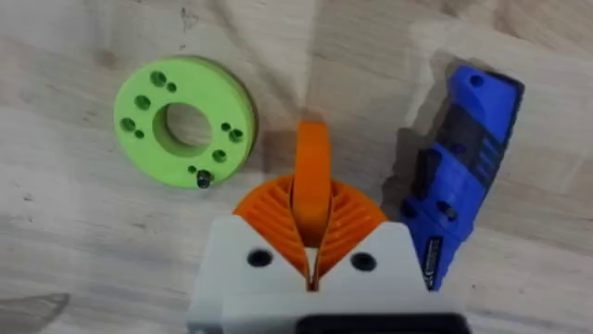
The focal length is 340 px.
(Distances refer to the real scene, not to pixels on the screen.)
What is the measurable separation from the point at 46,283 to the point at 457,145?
1.168 feet

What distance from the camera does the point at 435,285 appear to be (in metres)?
0.254

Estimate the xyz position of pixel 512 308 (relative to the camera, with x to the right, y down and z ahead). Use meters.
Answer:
(0.204, 0.141, 0.325)

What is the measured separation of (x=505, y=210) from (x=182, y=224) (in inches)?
10.30

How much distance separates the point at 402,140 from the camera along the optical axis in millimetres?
247

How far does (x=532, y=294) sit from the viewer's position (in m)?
0.316

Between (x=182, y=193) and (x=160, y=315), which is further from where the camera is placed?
(x=160, y=315)

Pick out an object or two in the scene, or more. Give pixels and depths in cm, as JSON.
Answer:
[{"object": "small dark screw", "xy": [202, 179], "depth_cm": 22.9}]

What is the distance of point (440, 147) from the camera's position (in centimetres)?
21.9

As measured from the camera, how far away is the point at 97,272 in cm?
29.5

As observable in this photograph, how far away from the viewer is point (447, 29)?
0.705 feet

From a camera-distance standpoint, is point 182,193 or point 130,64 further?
point 182,193

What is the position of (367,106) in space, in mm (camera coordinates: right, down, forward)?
(46, -39, 236)

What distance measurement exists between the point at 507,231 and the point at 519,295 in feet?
0.267

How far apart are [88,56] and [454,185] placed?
0.251m

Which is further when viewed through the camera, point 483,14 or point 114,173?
point 114,173

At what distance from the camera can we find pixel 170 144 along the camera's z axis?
23.3 centimetres

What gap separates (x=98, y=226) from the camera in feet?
0.902
